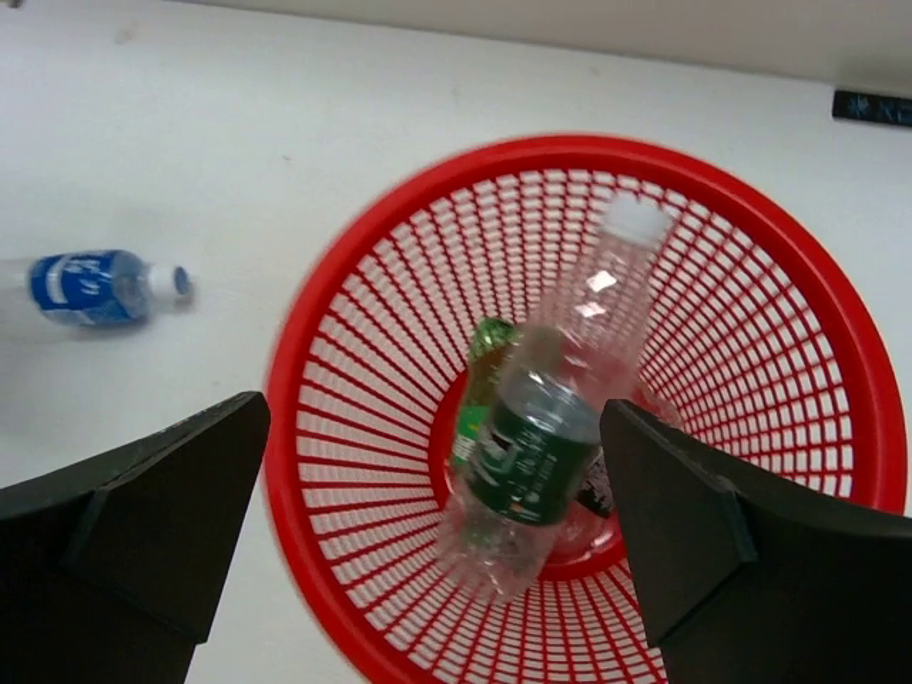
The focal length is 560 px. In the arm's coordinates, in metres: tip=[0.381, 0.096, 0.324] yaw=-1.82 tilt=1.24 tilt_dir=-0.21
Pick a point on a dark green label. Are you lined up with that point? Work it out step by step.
Dark green label: pixel (527, 470)
Spot straight below the gripper: (483, 483)
Offset right in the picture: about 0.024 m
Offset up in the picture: about 0.004 m
Picture right, in the arm's axes = (cos(yaw), sin(yaw)) = (cos(-1.82), sin(-1.82)) = (-0.247, -0.969)
Picture up, in the arm's axes = (-sin(yaw), cos(yaw)) = (0.969, -0.247)
Move = offset right * picture right + offset up * picture up = 0.024 * (-0.247, -0.969) + 0.004 * (0.969, -0.247) = (-0.002, -0.024) m
Target = tip + move = (0.381, 0.096) + (-0.002, -0.024) = (0.379, 0.072) m
Distance to move = sqrt((-0.002)^2 + (-0.024)^2) = 0.024 m
Lined up (within 0.02 m)? 0.024 >= 0.02, so no
